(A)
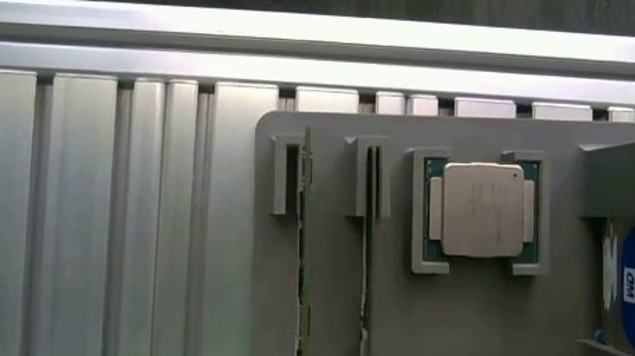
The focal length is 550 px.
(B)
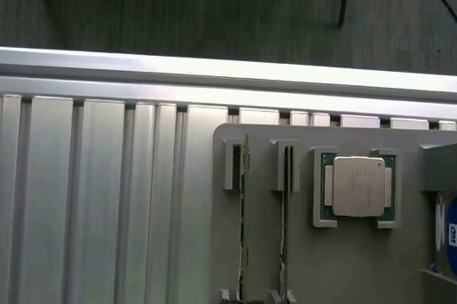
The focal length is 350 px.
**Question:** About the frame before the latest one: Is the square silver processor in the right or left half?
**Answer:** right

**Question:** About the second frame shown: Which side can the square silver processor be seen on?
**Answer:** right

